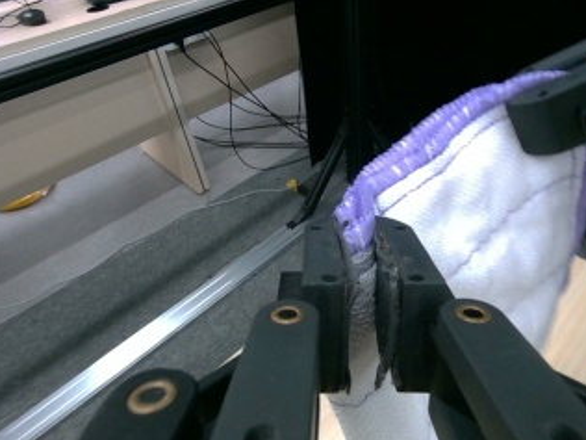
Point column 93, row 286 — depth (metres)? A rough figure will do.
1.38 m.
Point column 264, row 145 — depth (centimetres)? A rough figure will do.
189 cm.
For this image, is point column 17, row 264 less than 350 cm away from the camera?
Yes.
